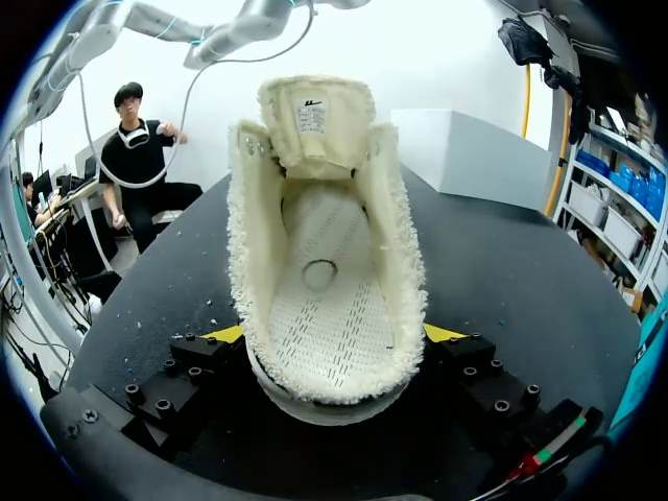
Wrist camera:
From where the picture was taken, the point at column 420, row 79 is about 111.6 centimetres away.
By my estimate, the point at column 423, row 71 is 107.5 centimetres from the camera.
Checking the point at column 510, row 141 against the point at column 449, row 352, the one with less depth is the point at column 449, row 352.
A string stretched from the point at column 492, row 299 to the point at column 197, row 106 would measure 176.7 centimetres.
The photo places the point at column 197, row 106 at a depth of 107.7 centimetres.
